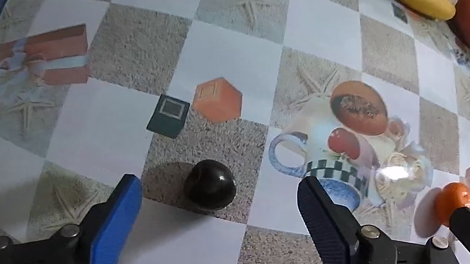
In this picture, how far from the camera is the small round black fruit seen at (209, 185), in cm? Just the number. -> 12.7
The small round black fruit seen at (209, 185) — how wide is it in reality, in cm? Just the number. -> 2.7
